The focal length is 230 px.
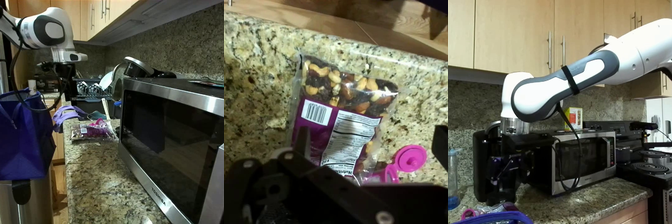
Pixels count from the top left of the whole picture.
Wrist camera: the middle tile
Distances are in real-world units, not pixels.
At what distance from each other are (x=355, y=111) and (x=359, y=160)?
83 mm

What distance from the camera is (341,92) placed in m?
0.275

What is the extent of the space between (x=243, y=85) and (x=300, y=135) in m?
0.205

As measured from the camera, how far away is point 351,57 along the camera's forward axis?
0.983 feet

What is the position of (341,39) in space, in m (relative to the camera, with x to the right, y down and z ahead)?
(0.007, -0.095, 0.300)

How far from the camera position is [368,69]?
308 millimetres

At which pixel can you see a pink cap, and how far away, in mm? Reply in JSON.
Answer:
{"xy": [410, 158], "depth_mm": 373}

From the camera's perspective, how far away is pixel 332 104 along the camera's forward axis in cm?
27.9

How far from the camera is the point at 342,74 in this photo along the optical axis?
0.903 feet

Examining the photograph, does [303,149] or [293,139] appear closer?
[303,149]

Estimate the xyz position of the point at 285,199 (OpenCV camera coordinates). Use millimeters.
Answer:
(-26, 44, 116)

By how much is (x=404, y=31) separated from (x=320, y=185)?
1.199 m

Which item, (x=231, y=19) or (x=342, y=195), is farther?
(x=231, y=19)

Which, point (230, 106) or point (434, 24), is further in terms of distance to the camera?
point (434, 24)

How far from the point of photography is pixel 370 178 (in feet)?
1.200

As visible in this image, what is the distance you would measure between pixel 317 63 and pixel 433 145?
0.547 feet

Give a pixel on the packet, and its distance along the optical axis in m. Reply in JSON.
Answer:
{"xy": [347, 124], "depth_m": 0.289}

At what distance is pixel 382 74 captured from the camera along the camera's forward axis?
1.024 feet

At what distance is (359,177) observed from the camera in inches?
13.67
